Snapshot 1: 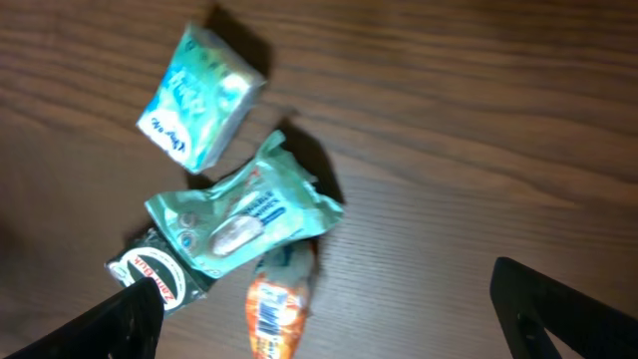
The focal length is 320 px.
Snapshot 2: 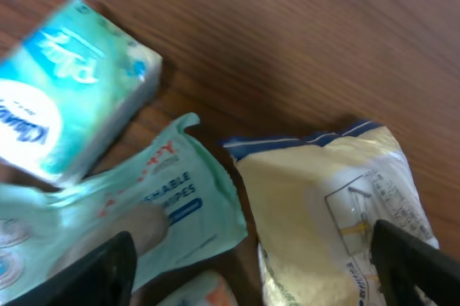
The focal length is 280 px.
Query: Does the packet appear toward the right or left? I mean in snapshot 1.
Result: left
